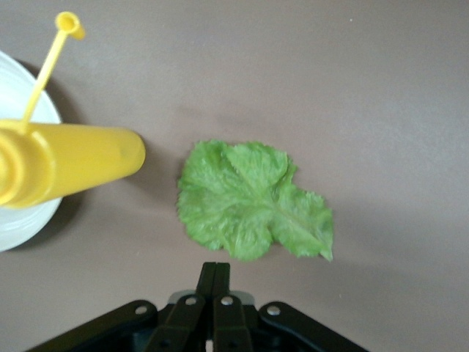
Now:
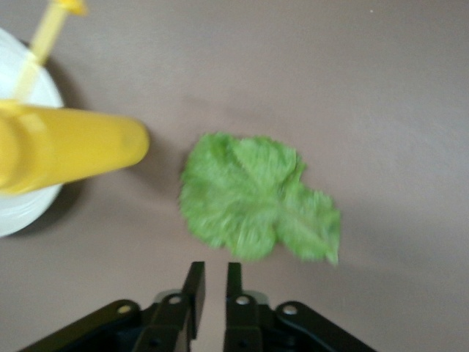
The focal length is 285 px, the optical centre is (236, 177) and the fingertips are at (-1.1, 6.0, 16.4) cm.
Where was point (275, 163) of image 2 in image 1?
[268, 166]
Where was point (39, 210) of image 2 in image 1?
[41, 223]
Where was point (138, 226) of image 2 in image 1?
[138, 234]
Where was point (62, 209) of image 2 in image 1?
[63, 221]
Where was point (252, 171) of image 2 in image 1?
[246, 175]
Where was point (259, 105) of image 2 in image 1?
[250, 111]
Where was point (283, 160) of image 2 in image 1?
[275, 163]
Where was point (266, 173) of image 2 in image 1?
[259, 177]
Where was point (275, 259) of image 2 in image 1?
[272, 259]
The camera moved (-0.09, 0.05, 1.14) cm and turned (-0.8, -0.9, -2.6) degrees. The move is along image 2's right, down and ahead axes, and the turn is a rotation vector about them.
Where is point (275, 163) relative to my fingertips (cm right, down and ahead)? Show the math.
Same point in image 1: (268, 166)
Lens distortion: small
Without the rotation = (268, 166) rotated by (0.8, 0.9, 2.6) degrees = (273, 164)
Shift in x = 273 - 275 = -2 px, too small to triangulate
Estimated depth ≈ 26.0 cm
Right of the camera = (x - centre x) × depth / focal length = (275 - 236) × 26.0 / 285 = 3.6 cm
Down from the camera = (y - centre y) × depth / focal length = (163 - 177) × 26.0 / 285 = -1.3 cm
Offset = (right, down, depth) - fingertips = (3.6, -1.3, 26.0) - (-1.1, 6.0, 16.4) = (4.7, -7.3, 9.6) cm
Between the fingers? no
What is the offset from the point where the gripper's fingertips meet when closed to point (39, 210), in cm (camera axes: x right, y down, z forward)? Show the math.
Same point in image 1: (41, 223)
Lens distortion: small
Without the rotation = (41, 223) rotated by (0.8, 0.9, 2.6) degrees = (46, 210)
Shift in x = 46 - 39 = 7 px, too small to triangulate
Estimated depth ≈ 27.1 cm
Right of the camera ≈ -18.9 cm
Down from the camera ≈ 3.2 cm
Offset = (right, down, depth) - fingertips = (-18.9, 3.2, 27.1) - (-1.1, 6.0, 16.4) = (-17.8, -2.8, 10.7) cm
Between the fingers? no
